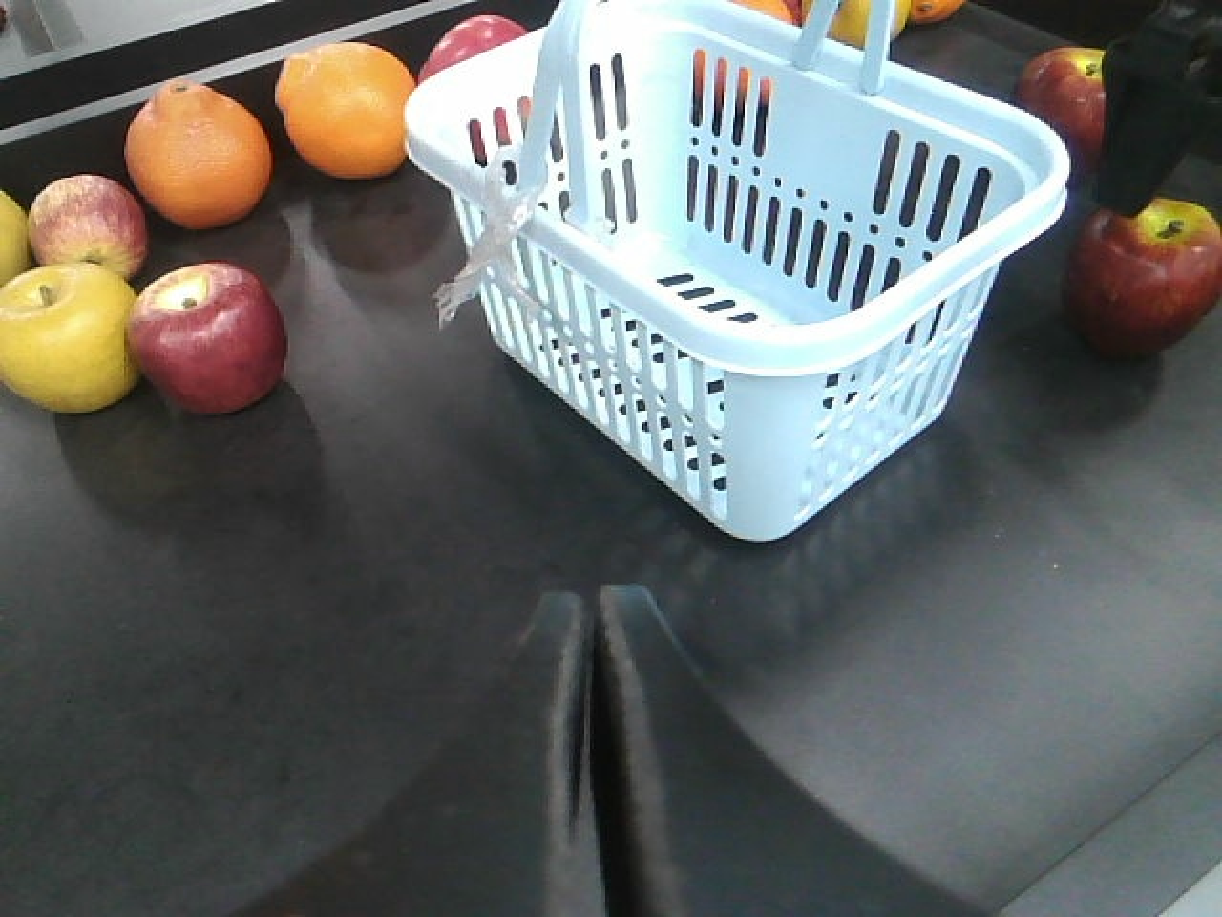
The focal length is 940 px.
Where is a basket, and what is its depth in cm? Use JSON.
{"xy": [739, 228], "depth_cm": 56.1}
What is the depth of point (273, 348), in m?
0.53
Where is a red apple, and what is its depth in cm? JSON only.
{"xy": [205, 325], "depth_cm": 49.8}
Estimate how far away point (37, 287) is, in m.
0.52
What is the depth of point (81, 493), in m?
0.51
